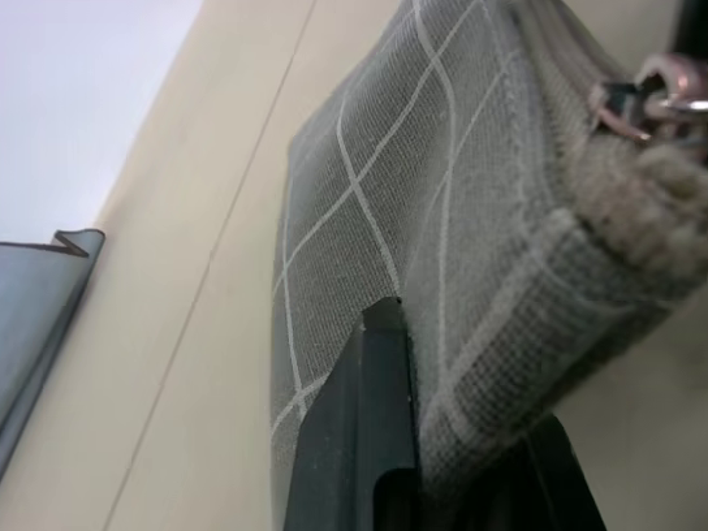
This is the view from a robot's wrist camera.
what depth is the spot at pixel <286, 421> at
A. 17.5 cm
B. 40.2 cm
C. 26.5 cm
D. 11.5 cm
D
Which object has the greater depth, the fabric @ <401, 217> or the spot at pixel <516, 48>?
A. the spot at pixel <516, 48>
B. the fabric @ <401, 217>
B
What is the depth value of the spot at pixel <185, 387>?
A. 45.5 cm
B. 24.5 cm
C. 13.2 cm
B
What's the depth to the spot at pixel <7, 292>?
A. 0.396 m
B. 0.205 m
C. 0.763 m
A
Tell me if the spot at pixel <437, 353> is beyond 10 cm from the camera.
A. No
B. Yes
A
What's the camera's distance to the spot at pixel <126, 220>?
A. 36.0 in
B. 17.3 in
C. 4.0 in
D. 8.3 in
B
